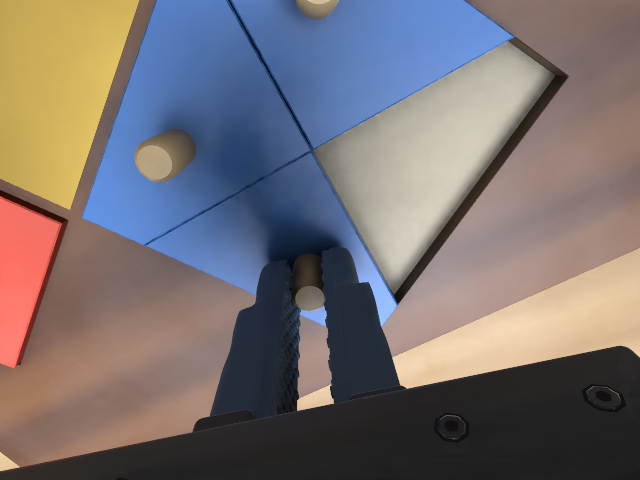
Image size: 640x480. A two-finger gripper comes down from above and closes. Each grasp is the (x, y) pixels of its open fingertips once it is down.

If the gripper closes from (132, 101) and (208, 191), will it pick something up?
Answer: Yes

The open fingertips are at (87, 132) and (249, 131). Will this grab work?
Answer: Yes

